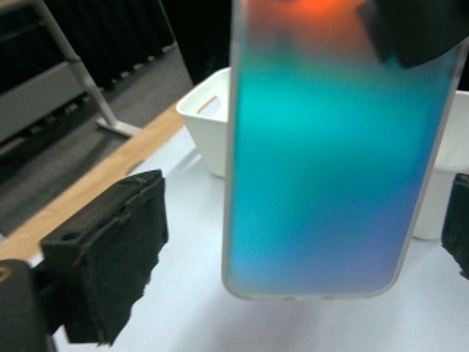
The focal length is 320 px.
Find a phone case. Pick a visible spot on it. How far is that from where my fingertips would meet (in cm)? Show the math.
Where the fingertips would meet: at (302, 197), depth ≈ 11.4 cm
Phone case: at (336, 113), depth ≈ 9.7 cm
Forward = object depth - fingertip depth = 9.7 - 11.4 = -1.7 cm
Right of the fingertips ≈ 0.9 cm
Down from the fingertips ≈ -2.7 cm
Straight-line distance = √(forward² + right² + down²) = √((-1.7)² + 0.9² + (-2.7)²) = 3.3 cm
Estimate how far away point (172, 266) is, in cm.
30.2
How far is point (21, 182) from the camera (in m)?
1.556
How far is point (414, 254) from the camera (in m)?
0.270
